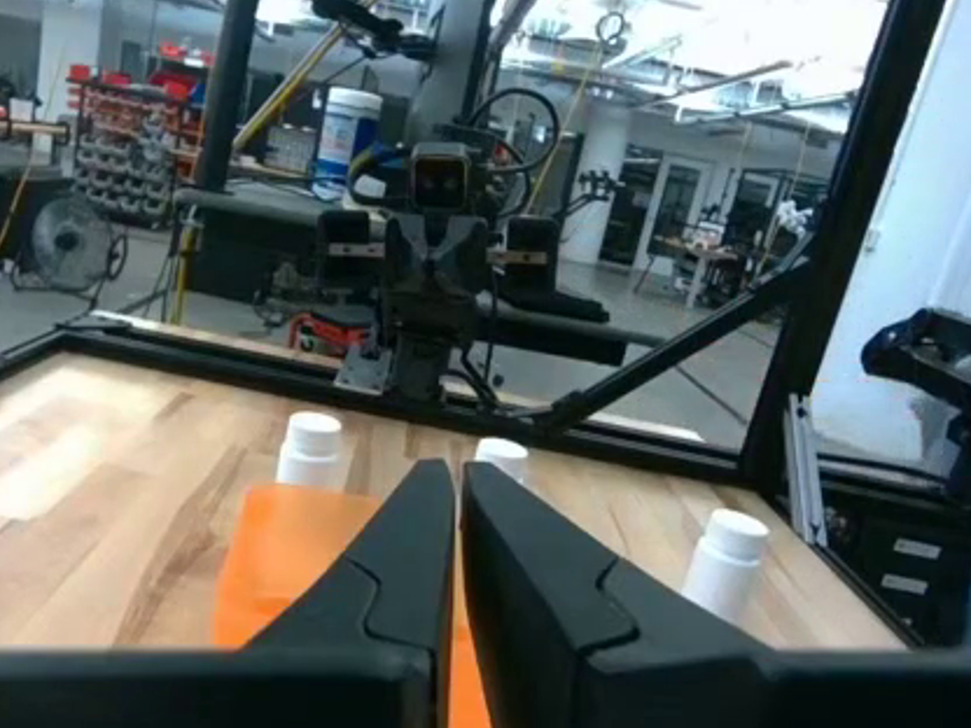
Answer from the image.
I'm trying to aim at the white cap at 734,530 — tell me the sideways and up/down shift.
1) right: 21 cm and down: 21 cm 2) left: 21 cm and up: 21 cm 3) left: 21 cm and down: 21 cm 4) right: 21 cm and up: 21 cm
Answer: 1) right: 21 cm and down: 21 cm
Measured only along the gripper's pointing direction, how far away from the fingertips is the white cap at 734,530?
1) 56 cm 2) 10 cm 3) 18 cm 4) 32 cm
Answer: 4) 32 cm
